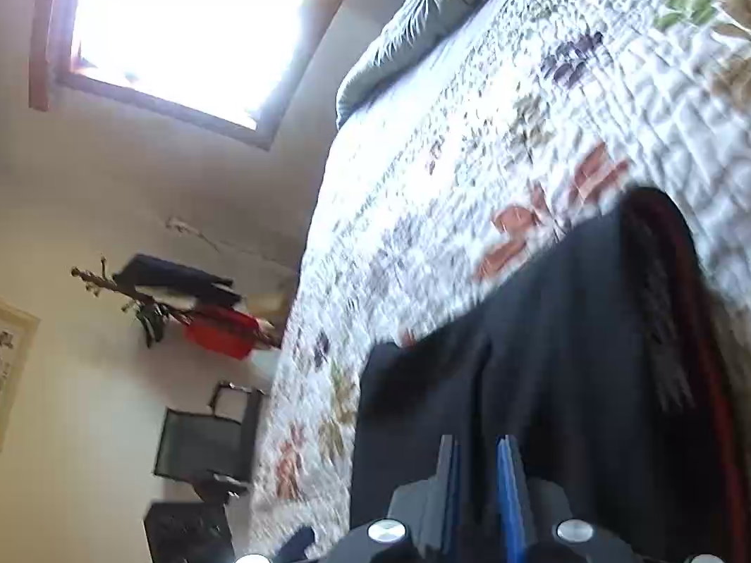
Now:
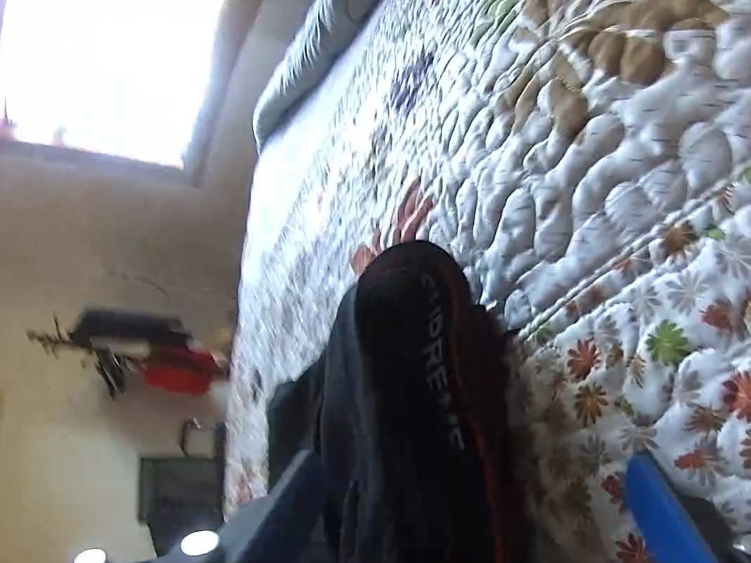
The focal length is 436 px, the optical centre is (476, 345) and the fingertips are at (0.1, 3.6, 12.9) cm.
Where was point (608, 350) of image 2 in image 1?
out of view
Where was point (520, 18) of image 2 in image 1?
[722, 15]
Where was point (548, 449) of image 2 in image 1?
out of view
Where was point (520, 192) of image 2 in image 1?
[750, 166]
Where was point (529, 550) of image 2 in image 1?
out of view
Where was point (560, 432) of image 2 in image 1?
out of view
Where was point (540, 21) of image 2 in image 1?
[748, 22]
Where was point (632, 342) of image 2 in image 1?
out of view
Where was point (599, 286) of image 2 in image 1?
out of view
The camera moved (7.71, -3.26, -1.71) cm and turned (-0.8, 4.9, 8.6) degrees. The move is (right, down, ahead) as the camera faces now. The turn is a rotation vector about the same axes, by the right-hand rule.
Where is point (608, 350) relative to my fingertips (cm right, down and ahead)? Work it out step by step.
Same point in image 1: out of view, so can't triangulate
Depth by eye ≈ 14.4 cm
Right of the camera = (x − centre x) × depth ÷ focal length = (608 − 476) × 14.4 ÷ 436 = 4.4 cm
Down from the camera = (y − centre y) × depth ÷ focal length = (350 − 345) × 14.4 ÷ 436 = 0.2 cm
Offset = (right, down, depth) − fingertips = (4.4, 0.2, 14.4) − (0.1, 3.6, 12.9) = (4.3, -3.4, 1.5) cm
Would closing now pinch that exact spot? no
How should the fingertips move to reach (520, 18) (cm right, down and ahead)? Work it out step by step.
Same point in image 1: (722, 15)
Lens distortion: too large to triangulate
Depth by eye ≈ 19.6 cm
Right of the camera ≈ 2.5 cm
Down from the camera ≈ -18.7 cm
Offset = (right, down, depth) − fingertips = (2.5, -18.7, 19.6) − (0.1, 3.6, 12.9) = (2.4, -22.3, 6.7) cm
Would closing now pinch that exact spot? no
